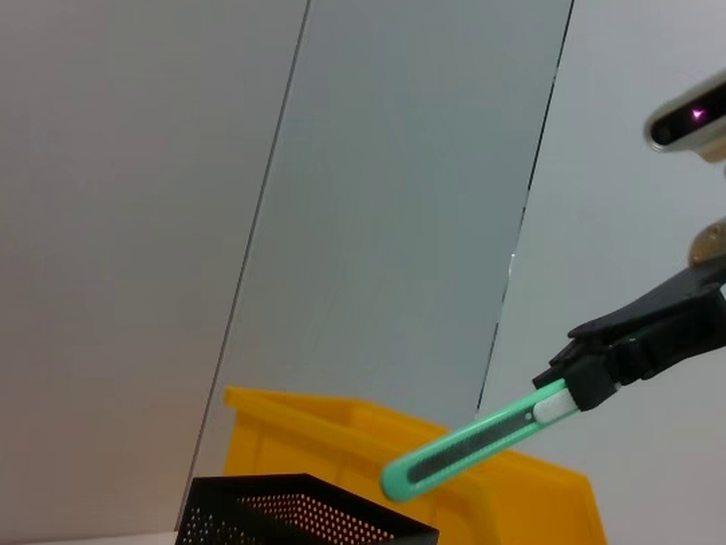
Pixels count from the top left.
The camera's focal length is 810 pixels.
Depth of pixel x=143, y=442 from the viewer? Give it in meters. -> Close to 0.565 meters.
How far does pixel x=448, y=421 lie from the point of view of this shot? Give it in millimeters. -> Pixel x=448, y=421 sits about 875 millimeters away.
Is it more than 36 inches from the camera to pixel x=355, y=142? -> no
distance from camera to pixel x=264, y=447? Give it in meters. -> Somewhere near 0.484 meters.
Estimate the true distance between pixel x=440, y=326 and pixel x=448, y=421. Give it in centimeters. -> Roughly 11.3 centimeters in a straight line.
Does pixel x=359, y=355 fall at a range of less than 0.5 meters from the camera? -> no
